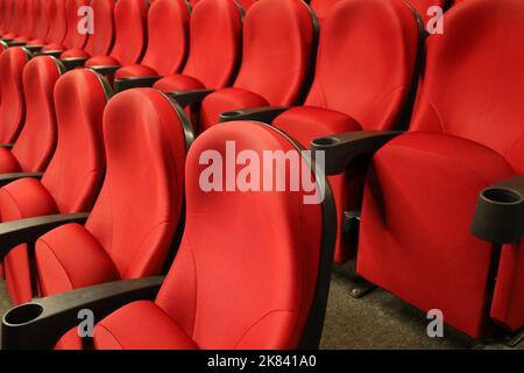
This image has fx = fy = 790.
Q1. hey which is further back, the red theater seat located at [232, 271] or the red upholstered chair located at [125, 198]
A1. red upholstered chair

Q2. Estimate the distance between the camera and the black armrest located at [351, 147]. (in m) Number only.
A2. 2.60

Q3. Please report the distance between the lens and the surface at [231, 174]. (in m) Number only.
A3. 1.97

